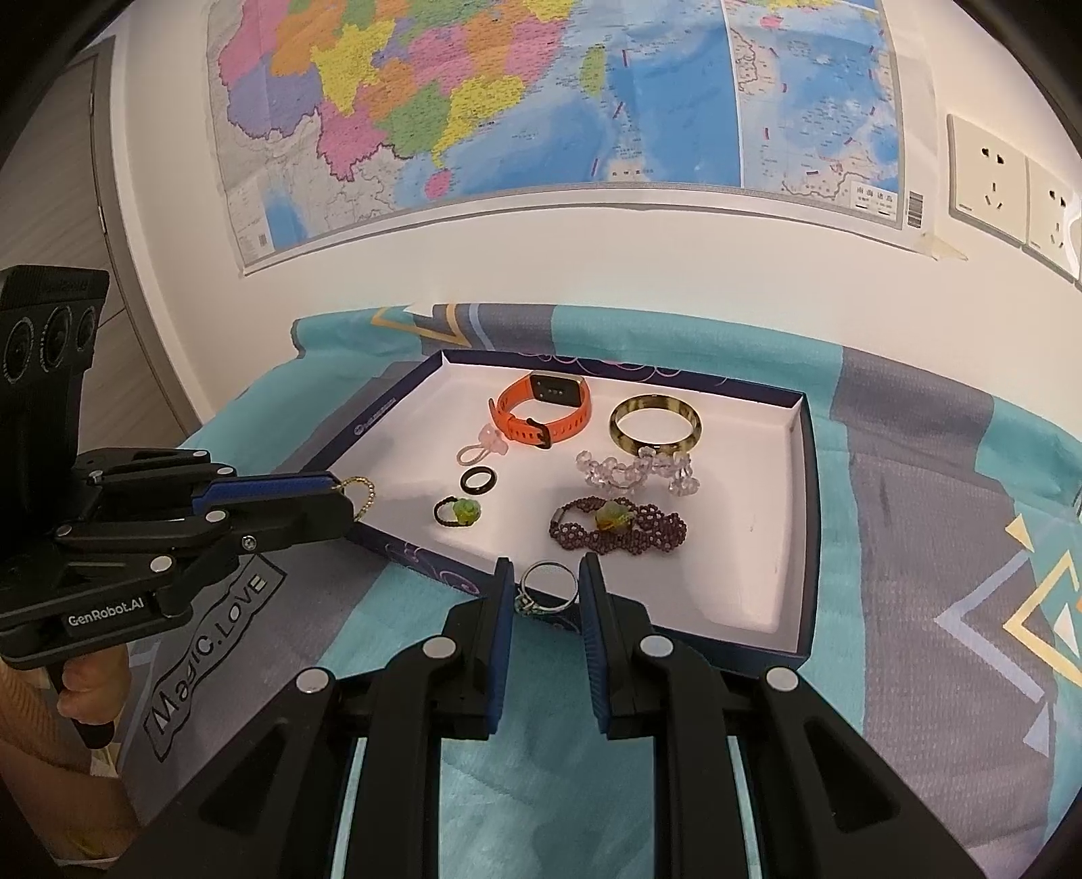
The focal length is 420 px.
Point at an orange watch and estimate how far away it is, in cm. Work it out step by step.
Position in the image: (539, 386)
Edge pixels: (499, 430), (588, 386)
Size in the image = sqrt((588 - 499)^2 + (430 - 386)^2) = 99 px
Actual size ≈ 6.9 cm
Distance = focal length * actual size / size in the image = 420 * 6.9 / 99 = 29.3 cm
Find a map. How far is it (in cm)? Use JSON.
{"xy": [569, 120], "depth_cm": 24.8}
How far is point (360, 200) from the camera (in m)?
0.373
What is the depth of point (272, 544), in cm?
11.1
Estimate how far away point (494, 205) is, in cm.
32.7
